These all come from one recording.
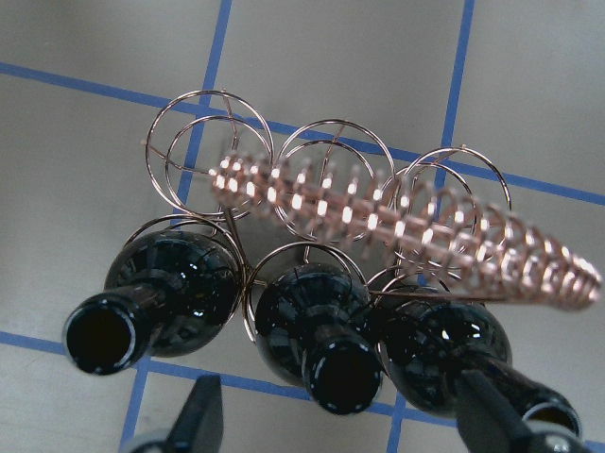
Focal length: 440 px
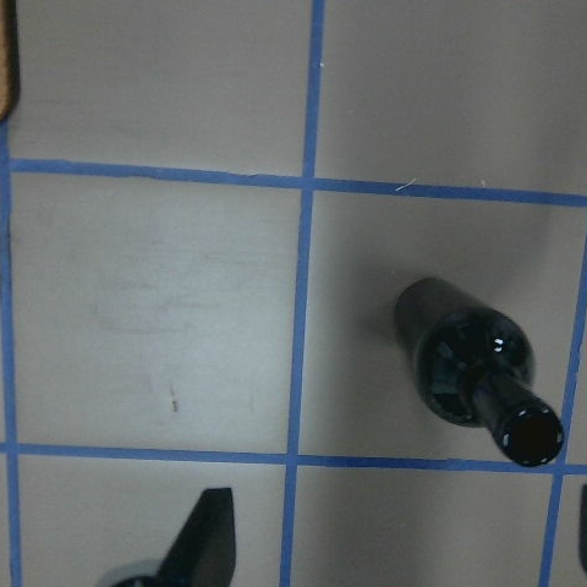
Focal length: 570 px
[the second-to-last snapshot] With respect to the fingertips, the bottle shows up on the left side of the frame.
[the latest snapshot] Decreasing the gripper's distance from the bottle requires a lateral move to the right.
